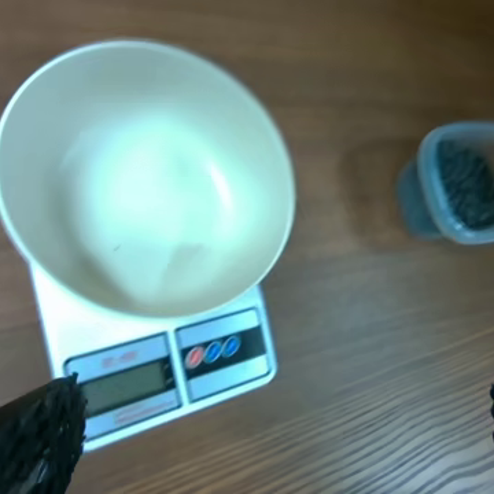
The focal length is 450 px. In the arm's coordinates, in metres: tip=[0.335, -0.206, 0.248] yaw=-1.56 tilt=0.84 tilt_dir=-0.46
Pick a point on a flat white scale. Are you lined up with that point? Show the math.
Flat white scale: pixel (224, 349)
Spot straight below the gripper: (136, 380)
Error right in the image ~ 0.061 m
Error up in the image ~ 0.023 m
Image right, in the arm's axes = (cos(yaw), sin(yaw)) = (cos(-1.56), sin(-1.56)) = (0.011, -1.000)
Image up, in the arm's axes = (-sin(yaw), cos(yaw)) = (1.000, 0.011)
Move = error right * image right + error up * image up = 0.061 * (0.011, -1.000) + 0.023 * (1.000, 0.011) = (0.024, -0.061) m
Target = tip + move = (0.335, -0.206) + (0.024, -0.061) = (0.359, -0.267) m
Distance to move = sqrt(0.024**2 + (-0.061)**2) = 0.066 m
Lined up (within 0.02 m)? 0.066 >= 0.02, so no
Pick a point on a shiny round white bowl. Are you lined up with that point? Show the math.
Shiny round white bowl: pixel (136, 180)
Spot straight below the gripper: (136, 380)
Error right in the image ~ -0.018 m
Error up in the image ~ 0.134 m
Image right, in the arm's axes = (cos(yaw), sin(yaw)) = (cos(-1.56), sin(-1.56)) = (0.011, -1.000)
Image up, in the arm's axes = (-sin(yaw), cos(yaw)) = (1.000, 0.011)
Move = error right * image right + error up * image up = -0.018 * (0.011, -1.000) + 0.134 * (1.000, 0.011) = (0.134, 0.019) m
Target = tip + move = (0.335, -0.206) + (0.134, 0.019) = (0.469, -0.187) m
Distance to move = sqrt(0.134**2 + 0.019**2) = 0.135 m
Lined up (within 0.02 m)? 0.135 >= 0.02, so no
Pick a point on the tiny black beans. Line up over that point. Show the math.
Tiny black beans: pixel (467, 185)
Spot straight below the gripper: (136, 380)
Error right in the image ~ 0.291 m
Error up in the image ~ 0.190 m
Image right, in the arm's axes = (cos(yaw), sin(yaw)) = (cos(-1.56), sin(-1.56)) = (0.011, -1.000)
Image up, in the arm's axes = (-sin(yaw), cos(yaw)) = (1.000, 0.011)
Move = error right * image right + error up * image up = 0.291 * (0.011, -1.000) + 0.190 * (1.000, 0.011) = (0.193, -0.289) m
Target = tip + move = (0.335, -0.206) + (0.193, -0.289) = (0.528, -0.495) m
Distance to move = sqrt(0.193**2 + (-0.289)**2) = 0.348 m
Lined up before moving (within 0.02 m)? 0.348 >= 0.02, so no
